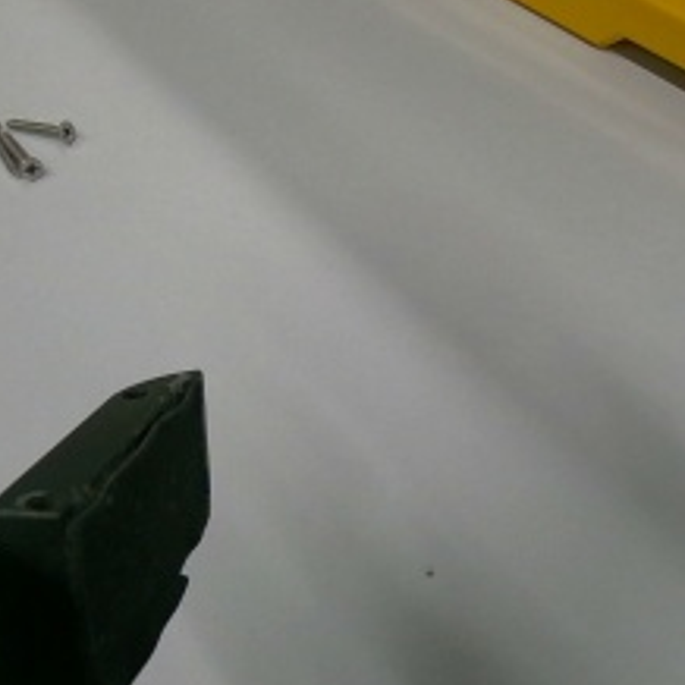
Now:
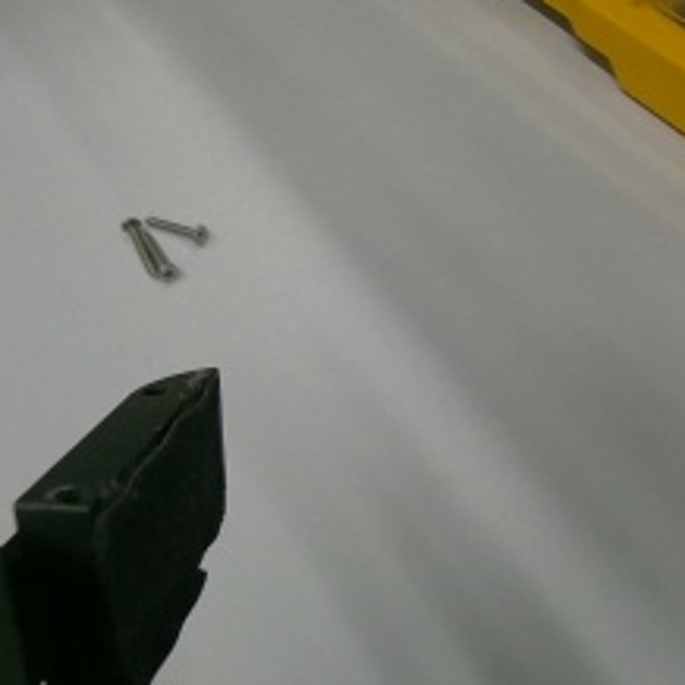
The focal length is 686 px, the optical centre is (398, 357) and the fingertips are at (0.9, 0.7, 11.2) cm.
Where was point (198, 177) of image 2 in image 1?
[63, 81]
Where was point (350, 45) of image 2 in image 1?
out of view
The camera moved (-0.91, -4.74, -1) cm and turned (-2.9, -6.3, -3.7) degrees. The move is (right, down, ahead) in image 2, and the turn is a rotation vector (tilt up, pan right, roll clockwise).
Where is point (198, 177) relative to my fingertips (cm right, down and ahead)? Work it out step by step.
Same point in image 1: (63, 81)
Lens distortion: small
Without the rotation = (63, 81) rotated by (2.9, 6.3, 3.7) degrees = (165, 35)
Shift in y = 35 - 177 = -142 px
Pixels from centre = 35 - 357 = -322 px
Depth = (focal length · move down - pixels from centre · move ahead) / shift = (686 · (-4.74) - (-322) · (-1)) / (-142) = (-3251.64 - 322) / (-142) = -3573.64 / (-142) = 25.2 cm
Right of the camera = (x - centre x) · depth / focal length = (198 - 398) · 25.2 / 686 = -7.3 cm
Down from the camera = (y - centre y) · depth / focal length = (177 - 357) · 25.2 / 686 = -6.6 cm
From the fingertips = (right, down, depth) - fingertips = (-7.3, -6.6, 25.2) - (0.9, 0.7, 11.2) = (-8.2, -7.3, 14.0) cm
If I closed now, would that point be between the fingertips? no
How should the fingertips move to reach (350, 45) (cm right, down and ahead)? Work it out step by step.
Same point in image 1: out of view, so can't triangulate
Depth by eye ≈ 27.9 cm
Right of the camera = (x - centre x) · depth / focal length = (350 - 398) · 27.9 / 686 = -2.0 cm
Down from the camera = (y - centre y) · depth / focal length = (45 - 357) · 27.9 / 686 = -12.7 cm
From the fingertips = (right, down, depth) - fingertips = (-2.0, -12.7, 27.9) - (0.9, 0.7, 11.2) = (-2.9, -13.4, 16.7) cm
If I closed now, would that point be between the fingertips? no
